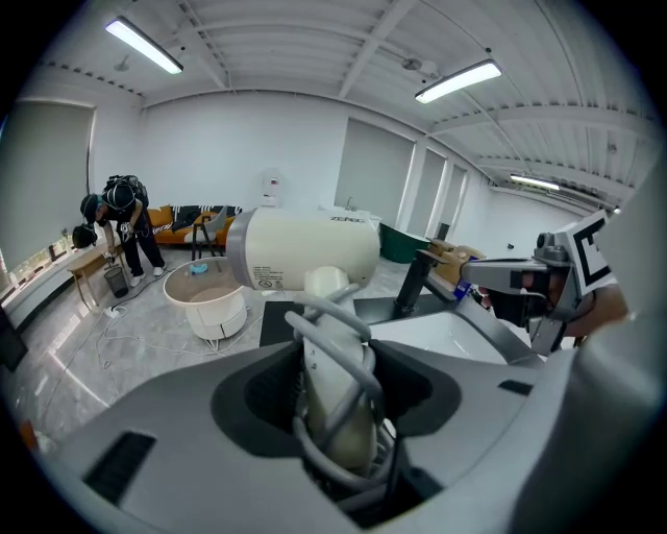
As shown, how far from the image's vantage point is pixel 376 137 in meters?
2.355

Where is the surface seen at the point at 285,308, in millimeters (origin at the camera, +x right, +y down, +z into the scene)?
(-120, 100, 364)

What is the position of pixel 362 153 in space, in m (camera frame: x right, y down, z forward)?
(0.496, -2.048, 2.459)

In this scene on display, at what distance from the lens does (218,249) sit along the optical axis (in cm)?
188.7

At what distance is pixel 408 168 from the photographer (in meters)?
2.759

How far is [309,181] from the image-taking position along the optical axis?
2.431 meters

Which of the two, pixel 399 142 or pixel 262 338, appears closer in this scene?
pixel 262 338

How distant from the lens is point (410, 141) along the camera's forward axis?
98.17 inches

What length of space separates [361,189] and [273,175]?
157.9 centimetres

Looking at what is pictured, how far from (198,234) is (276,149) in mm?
1738

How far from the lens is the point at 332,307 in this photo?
0.241ft

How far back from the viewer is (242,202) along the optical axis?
2.310 m

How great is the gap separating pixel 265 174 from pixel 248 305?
6.237 feet

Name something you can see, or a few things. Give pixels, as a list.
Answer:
- hair dryer (303, 248)

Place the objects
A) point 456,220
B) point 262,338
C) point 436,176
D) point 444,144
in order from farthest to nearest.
point 456,220 > point 436,176 > point 444,144 > point 262,338

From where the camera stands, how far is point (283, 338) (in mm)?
286

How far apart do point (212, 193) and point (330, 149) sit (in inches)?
83.30

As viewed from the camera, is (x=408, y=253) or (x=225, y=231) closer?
(x=225, y=231)
